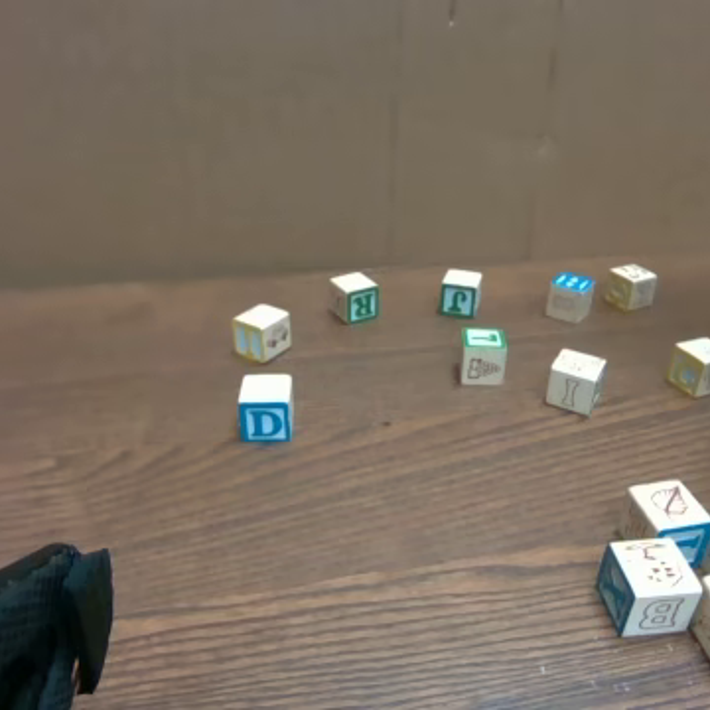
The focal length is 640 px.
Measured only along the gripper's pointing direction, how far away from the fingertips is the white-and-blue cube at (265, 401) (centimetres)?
25.5 cm
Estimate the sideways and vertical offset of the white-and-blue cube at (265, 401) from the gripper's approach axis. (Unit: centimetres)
left by 8.1 cm, down by 11.6 cm
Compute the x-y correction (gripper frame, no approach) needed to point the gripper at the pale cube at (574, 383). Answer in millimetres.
right by 111 mm, down by 128 mm
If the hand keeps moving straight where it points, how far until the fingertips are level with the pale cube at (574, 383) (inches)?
11.8 in
